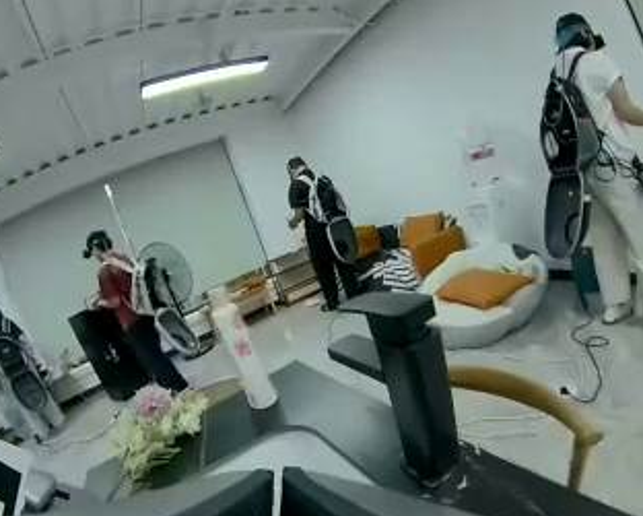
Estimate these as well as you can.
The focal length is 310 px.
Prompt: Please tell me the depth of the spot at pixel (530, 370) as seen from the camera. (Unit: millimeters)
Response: 1418mm, roughly.

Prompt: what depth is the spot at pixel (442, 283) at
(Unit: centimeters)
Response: Its depth is about 226.5cm.

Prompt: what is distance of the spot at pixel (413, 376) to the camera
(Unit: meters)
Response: I'd say 0.229m.

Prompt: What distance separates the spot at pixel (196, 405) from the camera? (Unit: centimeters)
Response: It's roughly 46.4cm from the lens.

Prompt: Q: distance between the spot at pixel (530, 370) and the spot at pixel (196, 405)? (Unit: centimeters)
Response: Somewhere around 165.4cm.

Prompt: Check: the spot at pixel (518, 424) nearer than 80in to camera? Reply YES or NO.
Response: YES

